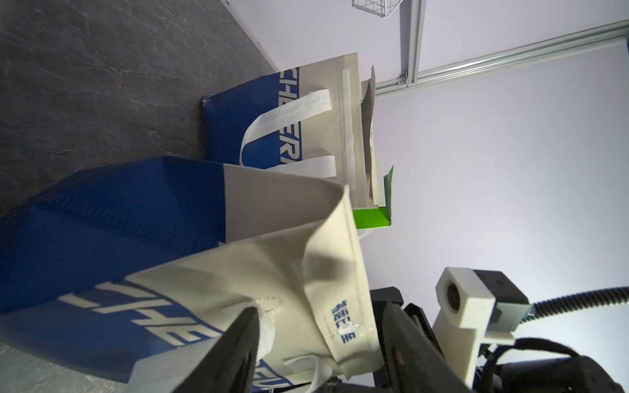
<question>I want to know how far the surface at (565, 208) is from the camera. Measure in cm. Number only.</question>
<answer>61.2</answer>
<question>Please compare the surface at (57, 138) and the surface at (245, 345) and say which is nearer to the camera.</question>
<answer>surface at (245, 345)</answer>
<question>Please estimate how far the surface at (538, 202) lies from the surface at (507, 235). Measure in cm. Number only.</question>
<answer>11.7</answer>
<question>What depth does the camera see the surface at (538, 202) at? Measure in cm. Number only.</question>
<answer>63.1</answer>
